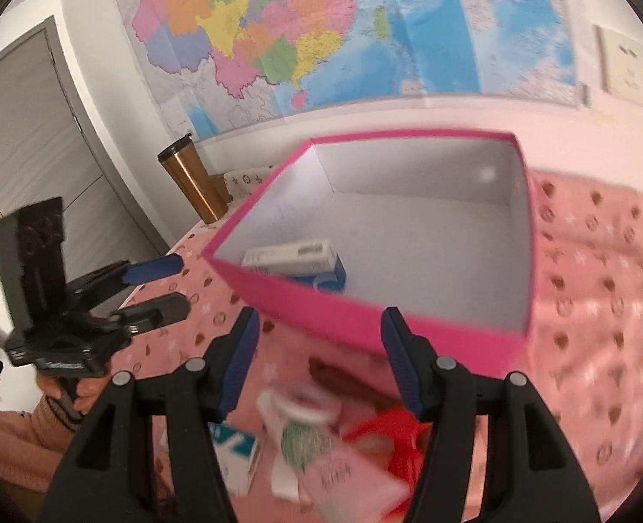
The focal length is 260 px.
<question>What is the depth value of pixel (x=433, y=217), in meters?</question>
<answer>approx. 0.316 m</answer>
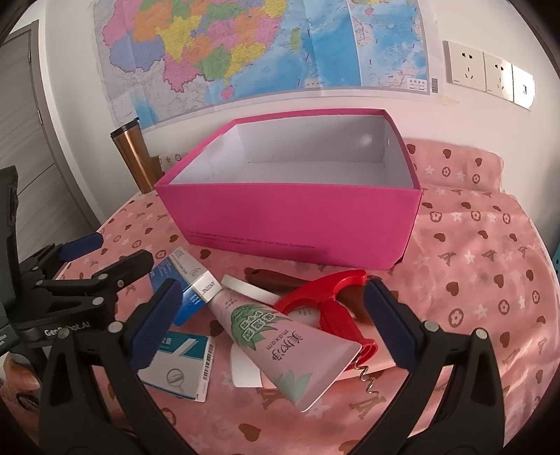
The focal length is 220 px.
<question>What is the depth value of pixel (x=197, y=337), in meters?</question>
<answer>approx. 0.169 m</answer>
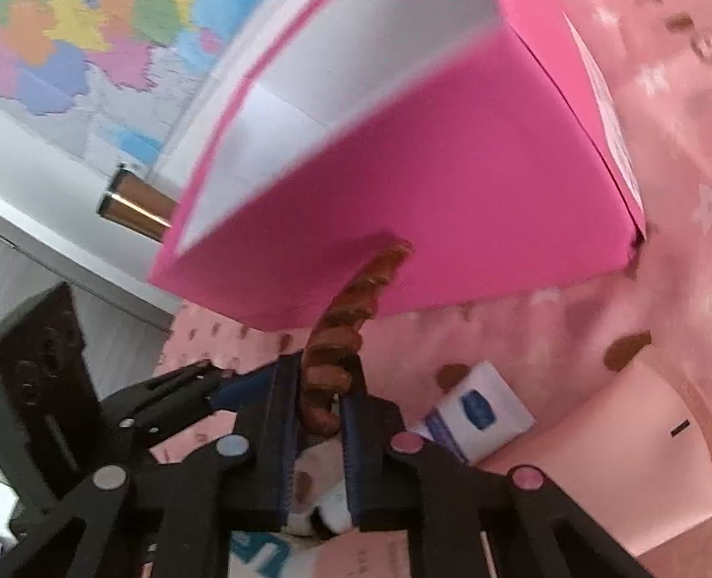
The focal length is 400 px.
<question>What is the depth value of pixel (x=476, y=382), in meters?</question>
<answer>approx. 0.150 m</answer>
